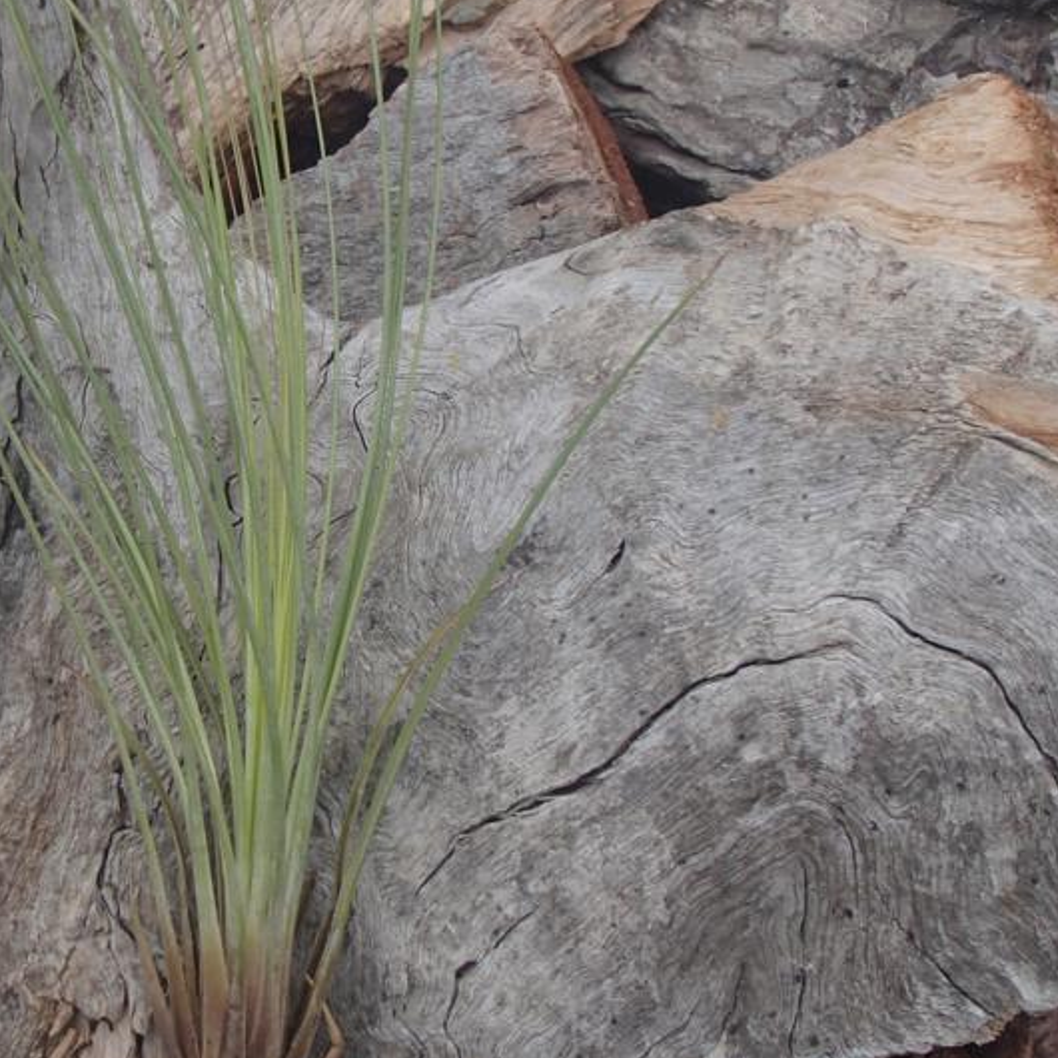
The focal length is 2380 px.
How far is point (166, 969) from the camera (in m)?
0.805
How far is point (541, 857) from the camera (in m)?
0.808
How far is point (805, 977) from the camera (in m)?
0.786
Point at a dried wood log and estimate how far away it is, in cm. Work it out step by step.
Location: (466, 178)
Edges: (244, 242), (601, 112)
Size in pixels = sqrt((601 - 244)**2 + (242 - 112)**2) = 380 px
Actual size ~ 15.0 cm
Distance from the camera = focal length * actual size / size in pixels = 2380 * 15.0 / 380 = 93.9 cm
